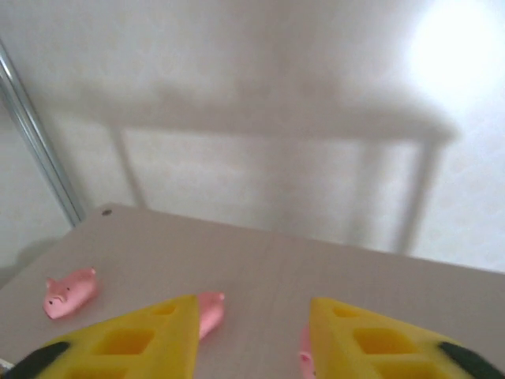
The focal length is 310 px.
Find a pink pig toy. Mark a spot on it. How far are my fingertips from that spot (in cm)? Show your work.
Where the fingertips would meet: at (254, 312), depth ≈ 9.3 cm
Pink pig toy: at (69, 294), depth ≈ 26.5 cm
Forward = object depth - fingertip depth = 26.5 - 9.3 = 17.2 cm
Right of the fingertips ≈ -15.9 cm
Down from the fingertips ≈ 5.2 cm
Straight-line distance = sqrt(forward^2 + right^2 + down^2) = sqrt(17.2^2 + (-15.9)^2 + 5.2^2) = 24.0 cm
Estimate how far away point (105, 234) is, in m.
0.361
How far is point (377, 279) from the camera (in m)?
0.278
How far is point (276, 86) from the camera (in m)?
0.461
